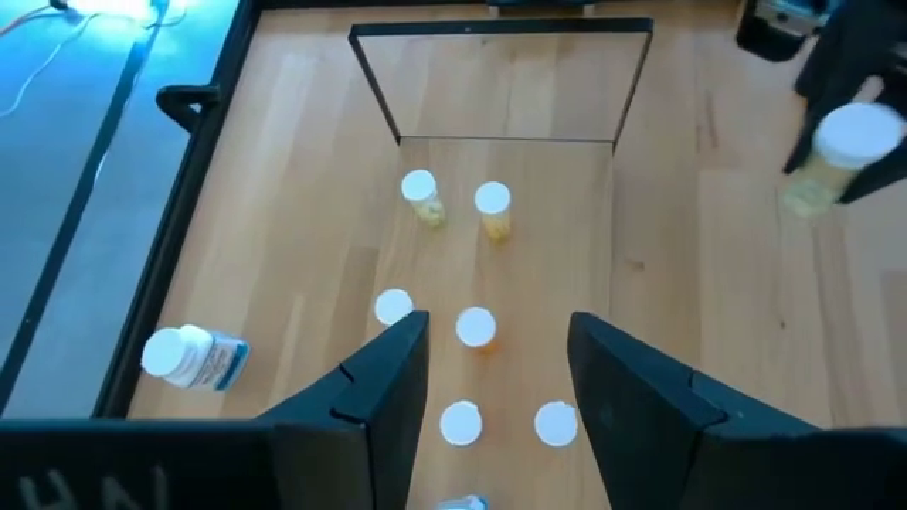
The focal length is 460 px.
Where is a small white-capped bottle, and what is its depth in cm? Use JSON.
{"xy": [193, 356], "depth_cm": 38.1}
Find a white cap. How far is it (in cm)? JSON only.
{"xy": [858, 135], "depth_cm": 18.2}
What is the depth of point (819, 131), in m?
0.187
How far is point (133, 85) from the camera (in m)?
1.839
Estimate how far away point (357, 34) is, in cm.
31.4
